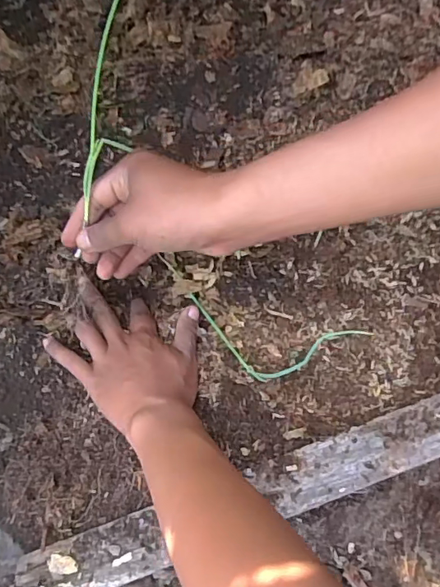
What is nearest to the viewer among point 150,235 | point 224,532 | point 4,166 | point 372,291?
point 224,532

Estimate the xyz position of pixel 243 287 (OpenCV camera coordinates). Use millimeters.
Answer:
(22, -2, 505)

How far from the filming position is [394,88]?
64.1 centimetres

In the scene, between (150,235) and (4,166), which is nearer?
(150,235)

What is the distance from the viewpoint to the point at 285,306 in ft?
1.656

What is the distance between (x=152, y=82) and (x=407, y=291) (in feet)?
1.220

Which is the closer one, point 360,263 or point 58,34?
point 360,263

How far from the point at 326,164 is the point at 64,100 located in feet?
1.378

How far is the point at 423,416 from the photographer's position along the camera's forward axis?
0.444 m

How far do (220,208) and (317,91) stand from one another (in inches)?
13.88

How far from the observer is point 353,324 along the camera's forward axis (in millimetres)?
499

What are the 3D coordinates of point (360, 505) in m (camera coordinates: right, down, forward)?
(0.135, 0.205, 0.461)

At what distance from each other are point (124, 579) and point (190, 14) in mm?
630

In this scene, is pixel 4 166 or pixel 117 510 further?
pixel 4 166

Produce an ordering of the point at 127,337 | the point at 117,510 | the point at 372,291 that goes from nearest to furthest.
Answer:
the point at 117,510, the point at 127,337, the point at 372,291

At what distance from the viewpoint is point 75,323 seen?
442mm

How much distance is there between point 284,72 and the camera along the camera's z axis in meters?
0.644

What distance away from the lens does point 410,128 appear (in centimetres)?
29.9

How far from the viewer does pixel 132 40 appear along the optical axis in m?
0.645

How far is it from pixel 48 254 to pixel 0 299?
66mm

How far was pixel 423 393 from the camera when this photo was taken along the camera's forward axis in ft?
1.514

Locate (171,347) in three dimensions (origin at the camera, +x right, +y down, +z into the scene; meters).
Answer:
(-0.045, 0.052, 0.451)

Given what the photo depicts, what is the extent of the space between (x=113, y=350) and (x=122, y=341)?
0.038 ft
